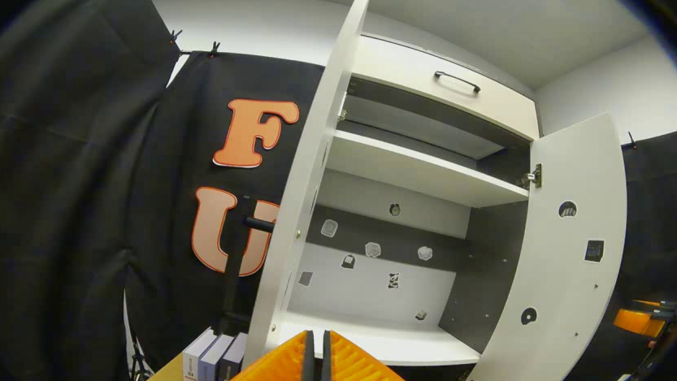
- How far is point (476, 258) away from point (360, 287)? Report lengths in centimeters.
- I'd say 31.7 cm.
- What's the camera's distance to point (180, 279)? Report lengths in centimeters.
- Looks like 72.1 cm.
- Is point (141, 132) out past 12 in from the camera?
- Yes
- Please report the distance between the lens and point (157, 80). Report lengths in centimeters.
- It's 76.1 cm away.
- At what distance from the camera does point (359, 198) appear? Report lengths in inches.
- About 25.3 in from the camera.
